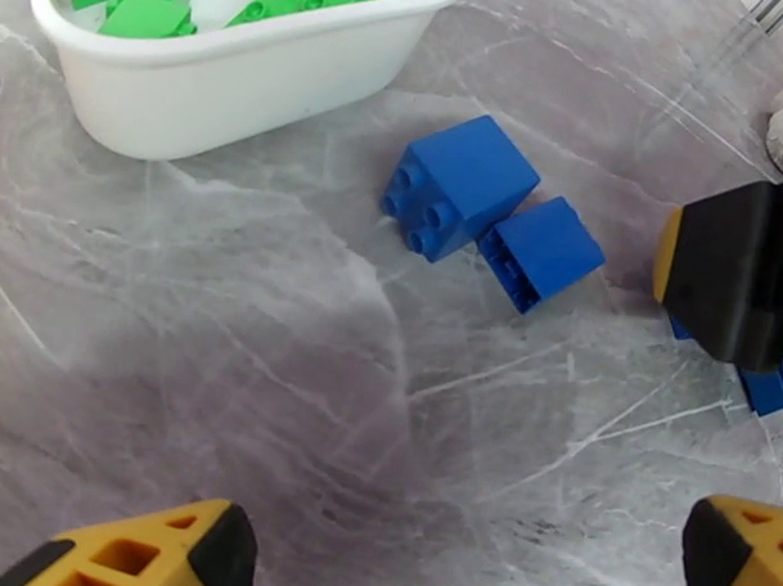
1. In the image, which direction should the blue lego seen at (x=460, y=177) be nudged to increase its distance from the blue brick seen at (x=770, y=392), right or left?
left
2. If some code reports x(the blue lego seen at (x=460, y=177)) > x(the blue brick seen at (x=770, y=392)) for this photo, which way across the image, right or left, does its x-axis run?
left
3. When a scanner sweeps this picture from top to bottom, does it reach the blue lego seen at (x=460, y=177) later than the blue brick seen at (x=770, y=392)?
no
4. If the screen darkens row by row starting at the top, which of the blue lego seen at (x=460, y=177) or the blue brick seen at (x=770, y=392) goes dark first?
the blue lego
